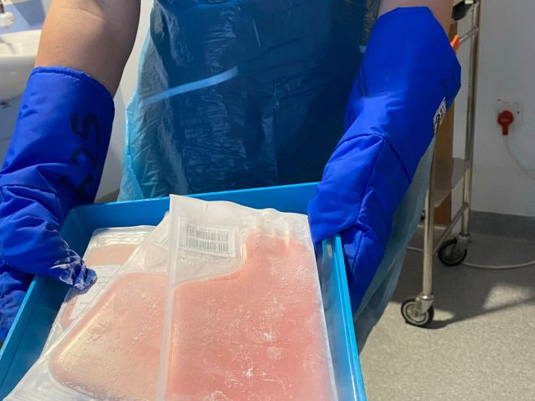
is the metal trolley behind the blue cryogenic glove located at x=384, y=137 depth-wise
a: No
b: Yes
b
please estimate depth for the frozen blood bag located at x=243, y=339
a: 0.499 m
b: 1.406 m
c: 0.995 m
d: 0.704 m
d
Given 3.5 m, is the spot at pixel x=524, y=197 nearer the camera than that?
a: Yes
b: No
a
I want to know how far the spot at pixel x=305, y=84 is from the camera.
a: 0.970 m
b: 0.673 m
a
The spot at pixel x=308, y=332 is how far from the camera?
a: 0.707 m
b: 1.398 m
a
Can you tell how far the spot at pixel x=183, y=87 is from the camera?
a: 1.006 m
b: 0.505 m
a
